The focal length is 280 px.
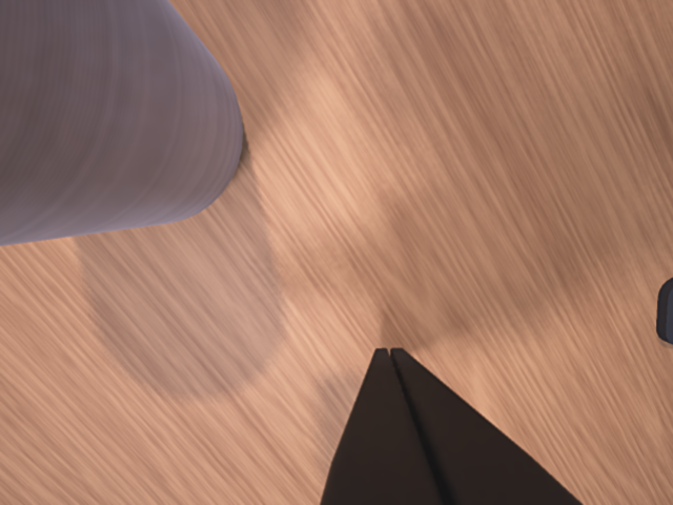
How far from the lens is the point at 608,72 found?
0.286 feet

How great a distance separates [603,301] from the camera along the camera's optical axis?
100mm

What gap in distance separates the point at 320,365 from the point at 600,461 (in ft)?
0.389

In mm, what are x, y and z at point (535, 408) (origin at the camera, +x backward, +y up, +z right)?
(-108, -59, 75)

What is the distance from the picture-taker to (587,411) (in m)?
0.108

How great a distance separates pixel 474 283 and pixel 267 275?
2.80 inches

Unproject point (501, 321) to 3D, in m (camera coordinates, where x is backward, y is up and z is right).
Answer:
(-0.101, -0.024, 0.058)

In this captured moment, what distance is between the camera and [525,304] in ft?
0.328

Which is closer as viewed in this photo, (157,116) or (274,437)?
(157,116)

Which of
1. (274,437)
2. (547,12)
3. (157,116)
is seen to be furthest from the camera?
(274,437)

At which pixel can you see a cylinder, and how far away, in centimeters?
[108, 119], 3.8 centimeters

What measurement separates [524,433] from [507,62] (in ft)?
0.430

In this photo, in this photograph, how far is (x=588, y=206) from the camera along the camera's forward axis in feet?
0.310

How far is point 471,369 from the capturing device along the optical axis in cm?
10.4

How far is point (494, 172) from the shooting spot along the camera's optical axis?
0.092 meters

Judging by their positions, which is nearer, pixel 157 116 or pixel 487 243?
pixel 157 116

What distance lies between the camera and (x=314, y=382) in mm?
104

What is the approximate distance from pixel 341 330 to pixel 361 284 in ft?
0.060
